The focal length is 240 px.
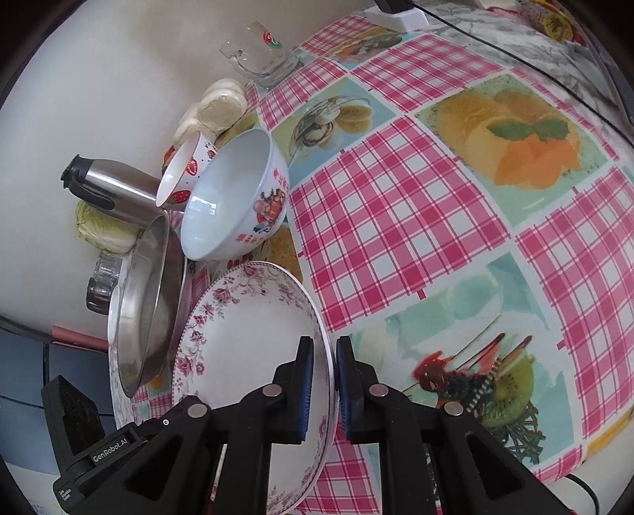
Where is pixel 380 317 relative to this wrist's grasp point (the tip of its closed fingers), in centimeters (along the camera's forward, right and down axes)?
(0.3, 3.2, -1.5)

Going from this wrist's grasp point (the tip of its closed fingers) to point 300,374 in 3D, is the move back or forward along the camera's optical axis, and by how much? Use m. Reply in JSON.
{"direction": "back", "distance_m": 0.039}

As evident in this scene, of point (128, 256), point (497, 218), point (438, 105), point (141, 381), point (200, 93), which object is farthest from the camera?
point (128, 256)

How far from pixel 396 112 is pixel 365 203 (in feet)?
0.296

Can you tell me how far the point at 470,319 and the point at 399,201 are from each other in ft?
0.268

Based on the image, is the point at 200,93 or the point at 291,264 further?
the point at 200,93

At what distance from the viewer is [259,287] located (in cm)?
16.9

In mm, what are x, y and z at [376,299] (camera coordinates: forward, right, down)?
(136, 31, 11)

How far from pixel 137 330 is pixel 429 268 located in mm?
391

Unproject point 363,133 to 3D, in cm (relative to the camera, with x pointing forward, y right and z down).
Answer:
(17.0, 3.4, -11.8)

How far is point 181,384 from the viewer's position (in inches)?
7.22

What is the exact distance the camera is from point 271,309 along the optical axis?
16.5cm

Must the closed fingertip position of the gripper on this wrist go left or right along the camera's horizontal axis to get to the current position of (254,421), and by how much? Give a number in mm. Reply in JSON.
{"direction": "left", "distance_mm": 21}

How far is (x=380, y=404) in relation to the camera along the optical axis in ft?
0.234

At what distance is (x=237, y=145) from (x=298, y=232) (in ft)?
0.326

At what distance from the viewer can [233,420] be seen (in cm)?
6.8

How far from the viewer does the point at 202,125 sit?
0.997 ft

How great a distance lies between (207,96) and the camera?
0.908ft

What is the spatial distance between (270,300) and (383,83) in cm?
22.3

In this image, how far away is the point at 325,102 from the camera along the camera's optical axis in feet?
0.688

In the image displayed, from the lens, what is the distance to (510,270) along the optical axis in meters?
0.097

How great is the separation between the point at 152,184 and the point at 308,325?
1.724 ft

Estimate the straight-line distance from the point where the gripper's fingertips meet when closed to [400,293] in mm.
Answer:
51

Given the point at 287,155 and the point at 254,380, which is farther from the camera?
the point at 287,155

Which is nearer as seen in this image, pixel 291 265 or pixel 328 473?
pixel 328 473

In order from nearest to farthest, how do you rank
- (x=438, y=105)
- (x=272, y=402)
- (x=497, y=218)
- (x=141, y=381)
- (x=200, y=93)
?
(x=272, y=402), (x=497, y=218), (x=438, y=105), (x=141, y=381), (x=200, y=93)

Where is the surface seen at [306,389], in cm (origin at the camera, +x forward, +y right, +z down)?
(8.3, -0.5, 4.1)
